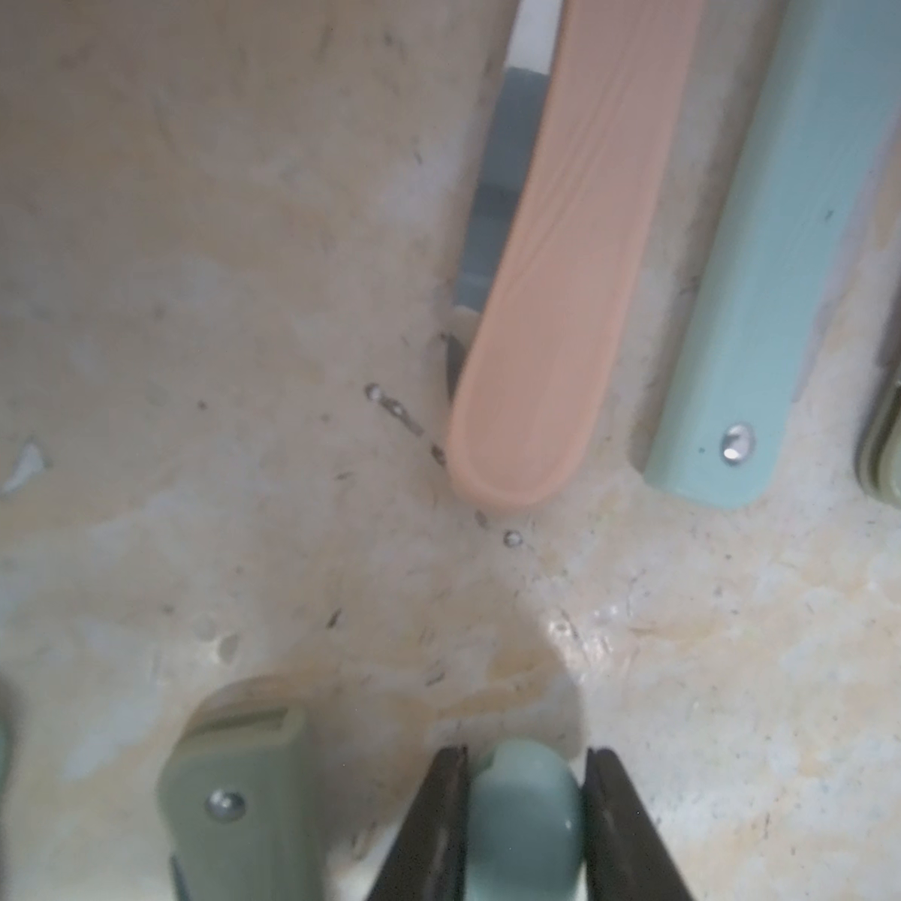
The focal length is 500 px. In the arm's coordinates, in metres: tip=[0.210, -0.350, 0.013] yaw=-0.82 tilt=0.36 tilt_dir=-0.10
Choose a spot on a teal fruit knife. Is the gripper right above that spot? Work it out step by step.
Teal fruit knife: pixel (520, 826)
Where the gripper would land: (505, 754)
Gap right in the picture ≈ -0.002 m
Gap up in the picture ≈ 0.002 m
Picture right, in the arm's axes = (cos(yaw), sin(yaw)) = (cos(-0.82), sin(-0.82)) = (0.682, -0.731)
Picture up, in the arm's axes = (-sin(yaw), cos(yaw)) = (0.731, 0.682)
Move = gap right · picture right + gap up · picture up = -0.002 · (0.682, -0.731) + 0.002 · (0.731, 0.682) = (0.000, 0.003) m
Target = tip + move = (0.210, -0.350) + (0.000, 0.003) = (0.210, -0.347) m
Distance to move = √(0.000² + 0.003²) = 0.003 m
Lined up (within 0.02 m)? 0.003 < 0.02, so yes
